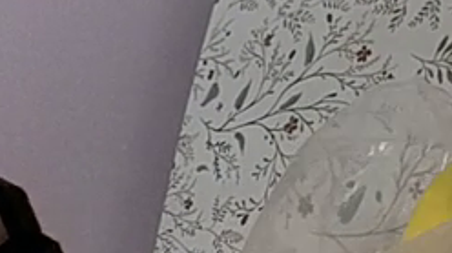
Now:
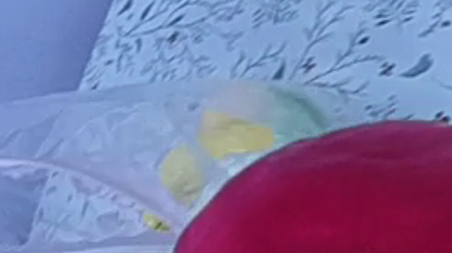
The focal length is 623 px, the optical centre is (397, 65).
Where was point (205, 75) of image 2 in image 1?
[356, 170]
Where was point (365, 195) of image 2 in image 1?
moved
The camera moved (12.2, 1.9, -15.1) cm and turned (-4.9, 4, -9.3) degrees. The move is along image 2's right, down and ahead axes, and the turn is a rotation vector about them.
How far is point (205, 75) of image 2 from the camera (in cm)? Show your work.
In image 1: (356, 170)
Lens distortion: too large to triangulate
Depth by eye ~ 60.3 cm
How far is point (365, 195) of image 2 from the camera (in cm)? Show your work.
In image 1: it moved, so can't triangulate
Depth by eye ~ 7.3 cm
